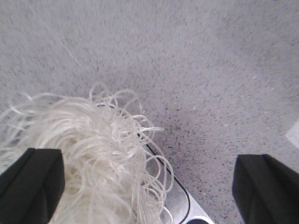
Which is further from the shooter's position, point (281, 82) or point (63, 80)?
point (281, 82)

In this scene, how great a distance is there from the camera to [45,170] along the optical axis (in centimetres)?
9.2

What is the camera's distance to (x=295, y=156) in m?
0.364

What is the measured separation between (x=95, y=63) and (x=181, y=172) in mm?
170

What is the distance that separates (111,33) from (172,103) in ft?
0.415

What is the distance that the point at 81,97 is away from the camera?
1.111ft

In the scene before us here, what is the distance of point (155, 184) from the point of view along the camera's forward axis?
0.278 metres

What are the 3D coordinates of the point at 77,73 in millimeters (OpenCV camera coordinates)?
(-87, -47, 353)

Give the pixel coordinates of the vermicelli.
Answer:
(93, 177)

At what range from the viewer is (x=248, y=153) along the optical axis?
0.353m

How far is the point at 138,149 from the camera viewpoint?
0.932 ft

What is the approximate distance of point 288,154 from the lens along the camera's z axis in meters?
0.363

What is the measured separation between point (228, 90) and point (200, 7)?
0.477 ft

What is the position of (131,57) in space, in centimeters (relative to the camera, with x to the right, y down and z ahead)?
(-2.3, -7.2, 37.8)

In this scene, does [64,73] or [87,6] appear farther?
[87,6]

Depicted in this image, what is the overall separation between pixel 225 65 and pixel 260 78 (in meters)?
0.053

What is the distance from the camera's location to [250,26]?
448 millimetres
